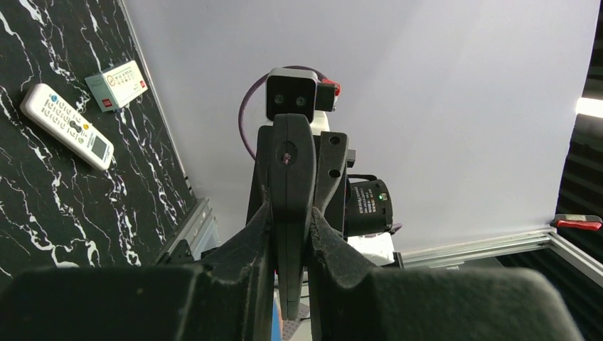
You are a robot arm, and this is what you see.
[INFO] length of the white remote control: 5 inches
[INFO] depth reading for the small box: 19 inches
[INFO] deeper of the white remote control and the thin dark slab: the white remote control
